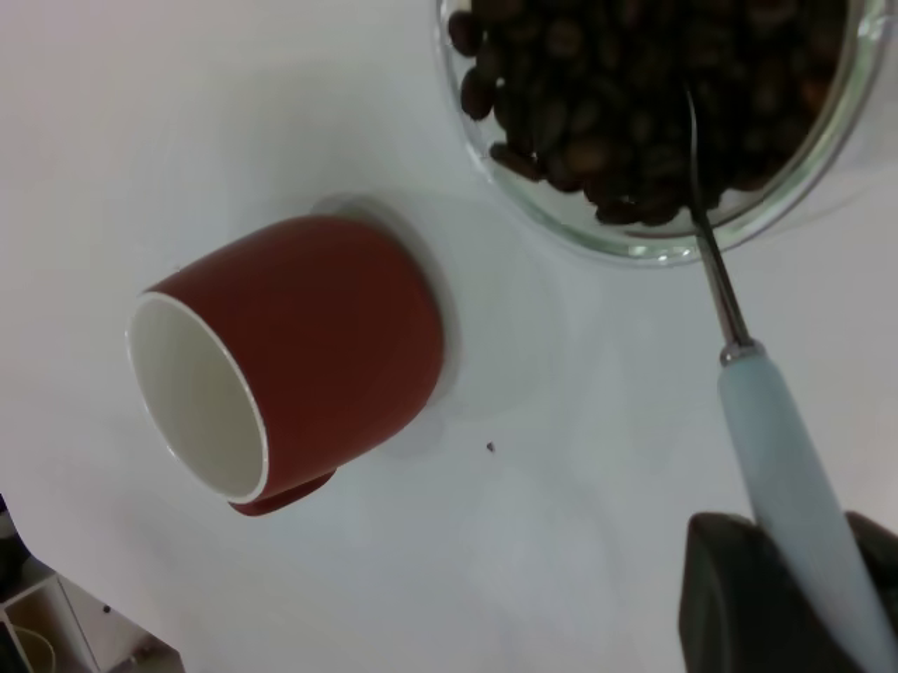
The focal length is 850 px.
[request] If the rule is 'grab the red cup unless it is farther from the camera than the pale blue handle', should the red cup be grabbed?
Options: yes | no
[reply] no
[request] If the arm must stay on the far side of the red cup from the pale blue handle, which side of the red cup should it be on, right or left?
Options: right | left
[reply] left
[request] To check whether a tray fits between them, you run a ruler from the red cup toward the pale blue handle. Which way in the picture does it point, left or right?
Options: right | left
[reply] right
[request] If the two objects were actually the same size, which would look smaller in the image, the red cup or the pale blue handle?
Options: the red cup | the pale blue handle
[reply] the red cup
